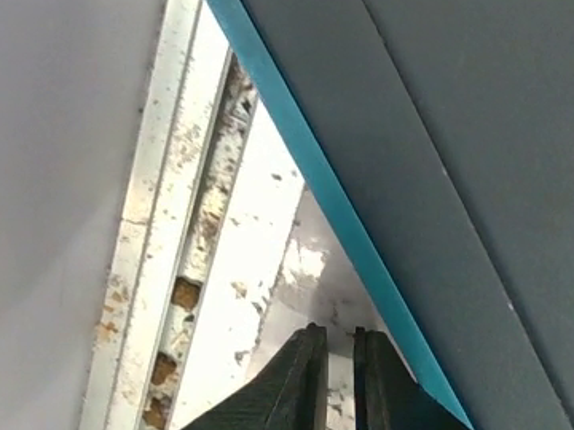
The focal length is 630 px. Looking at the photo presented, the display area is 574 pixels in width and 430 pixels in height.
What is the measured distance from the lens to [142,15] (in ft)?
0.588

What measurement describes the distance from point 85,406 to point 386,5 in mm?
174

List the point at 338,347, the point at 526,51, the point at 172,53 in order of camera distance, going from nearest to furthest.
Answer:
the point at 526,51 < the point at 338,347 < the point at 172,53

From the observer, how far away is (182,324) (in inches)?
7.50

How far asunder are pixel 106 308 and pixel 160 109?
0.071m

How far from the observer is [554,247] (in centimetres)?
12.7

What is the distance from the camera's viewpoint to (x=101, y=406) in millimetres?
218

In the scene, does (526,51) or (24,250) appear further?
(24,250)

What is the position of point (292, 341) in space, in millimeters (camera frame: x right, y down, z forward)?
(1, 27, 131)

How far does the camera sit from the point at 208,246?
0.182 meters

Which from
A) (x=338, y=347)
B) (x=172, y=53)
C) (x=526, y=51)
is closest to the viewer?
(x=526, y=51)

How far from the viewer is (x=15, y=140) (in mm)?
143

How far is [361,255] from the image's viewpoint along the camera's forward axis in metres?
0.139

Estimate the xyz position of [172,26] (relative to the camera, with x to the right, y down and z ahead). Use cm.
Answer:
(-3.2, -5.4, 18.8)

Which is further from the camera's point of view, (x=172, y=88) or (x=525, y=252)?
(x=172, y=88)

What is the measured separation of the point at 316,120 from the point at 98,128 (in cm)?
6.9

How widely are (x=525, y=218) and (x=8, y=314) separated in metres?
0.128

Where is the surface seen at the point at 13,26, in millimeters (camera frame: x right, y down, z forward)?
(-52, -36, 130)

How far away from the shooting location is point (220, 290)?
17.8 cm

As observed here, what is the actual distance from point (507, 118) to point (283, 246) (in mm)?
66

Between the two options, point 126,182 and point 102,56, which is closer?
point 102,56

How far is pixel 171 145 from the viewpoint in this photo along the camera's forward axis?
0.555ft

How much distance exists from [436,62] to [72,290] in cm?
12.8
